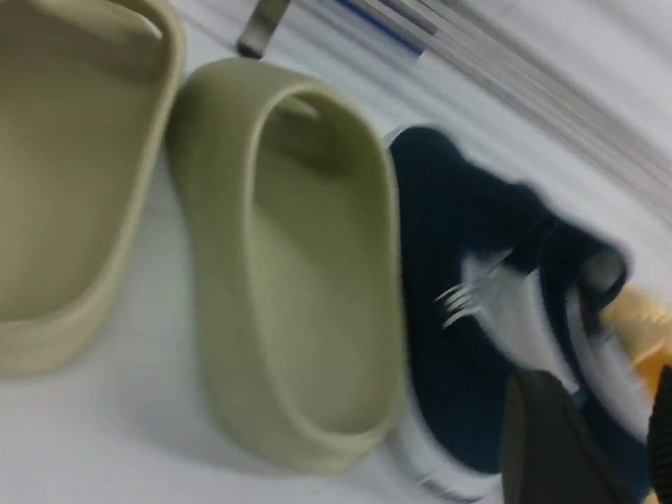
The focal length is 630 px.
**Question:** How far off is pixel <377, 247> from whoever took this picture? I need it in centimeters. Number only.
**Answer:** 30.1

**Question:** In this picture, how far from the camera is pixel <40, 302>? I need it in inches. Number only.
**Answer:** 8.4

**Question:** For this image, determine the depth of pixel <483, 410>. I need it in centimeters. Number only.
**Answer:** 26.0

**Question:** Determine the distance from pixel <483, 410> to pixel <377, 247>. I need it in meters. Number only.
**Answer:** 0.090

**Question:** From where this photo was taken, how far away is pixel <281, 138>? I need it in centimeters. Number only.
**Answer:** 33.3

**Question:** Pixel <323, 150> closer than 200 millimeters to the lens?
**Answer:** nope

